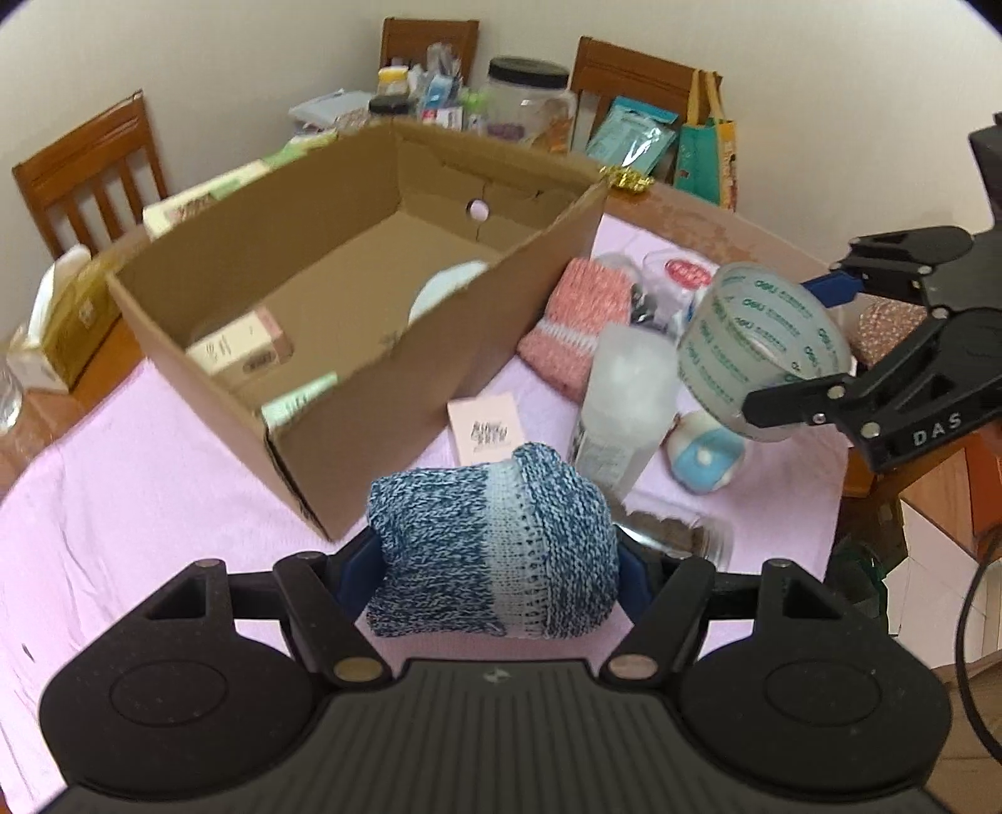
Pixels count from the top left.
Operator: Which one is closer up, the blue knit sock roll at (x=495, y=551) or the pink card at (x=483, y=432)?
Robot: blue knit sock roll
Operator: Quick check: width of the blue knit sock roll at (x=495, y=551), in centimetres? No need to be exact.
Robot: 7
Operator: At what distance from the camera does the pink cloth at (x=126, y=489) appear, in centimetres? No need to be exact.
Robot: 24
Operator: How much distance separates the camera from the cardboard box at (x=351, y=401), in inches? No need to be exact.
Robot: 7
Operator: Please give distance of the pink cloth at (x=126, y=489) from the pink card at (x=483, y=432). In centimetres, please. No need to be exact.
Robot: 25
